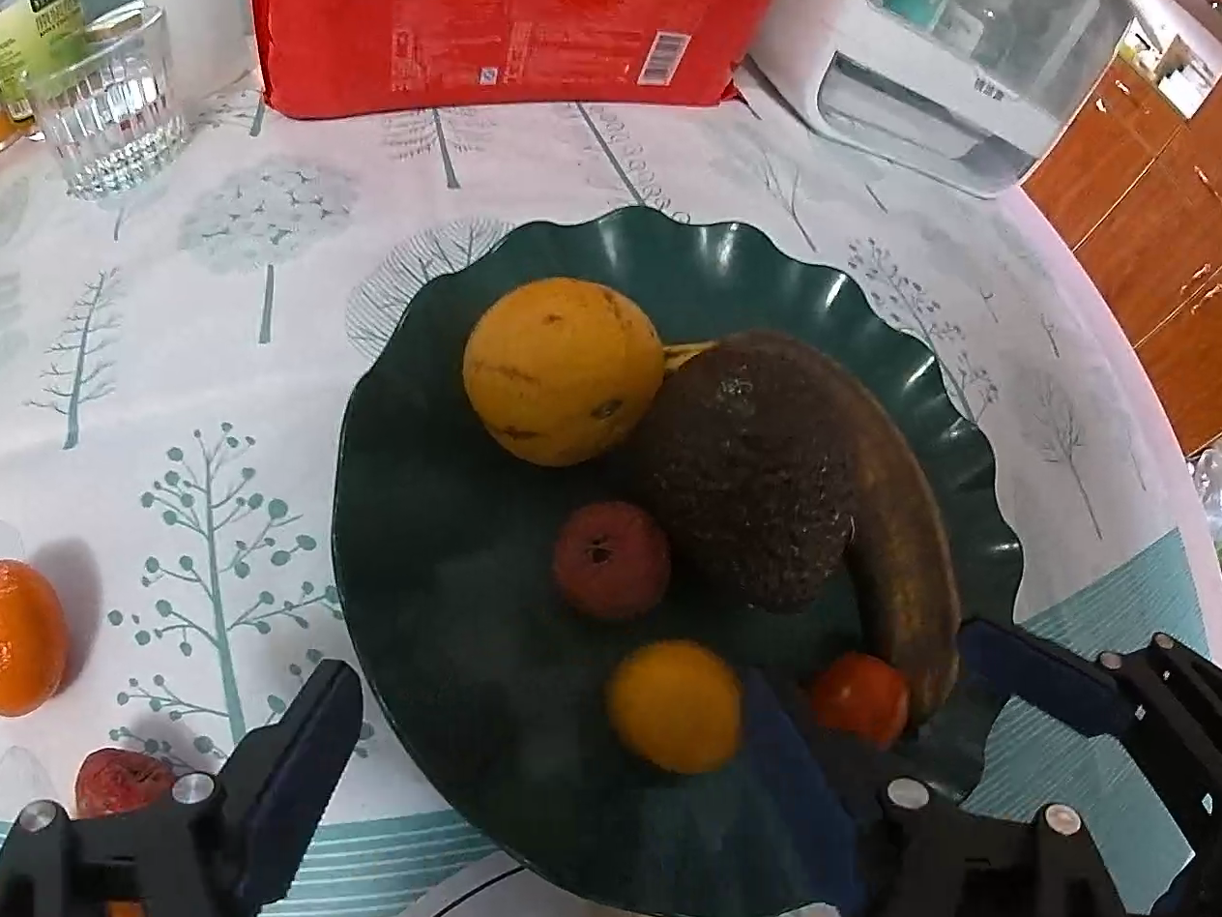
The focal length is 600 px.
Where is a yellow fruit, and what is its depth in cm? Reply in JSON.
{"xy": [560, 369], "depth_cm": 14.4}
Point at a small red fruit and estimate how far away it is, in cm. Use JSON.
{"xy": [612, 557], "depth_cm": 14.7}
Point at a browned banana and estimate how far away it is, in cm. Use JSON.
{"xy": [911, 538], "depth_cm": 15.9}
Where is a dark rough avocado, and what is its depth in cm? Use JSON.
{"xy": [745, 480], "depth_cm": 13.6}
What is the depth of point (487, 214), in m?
0.23
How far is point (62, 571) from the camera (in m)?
0.15
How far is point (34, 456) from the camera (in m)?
0.16
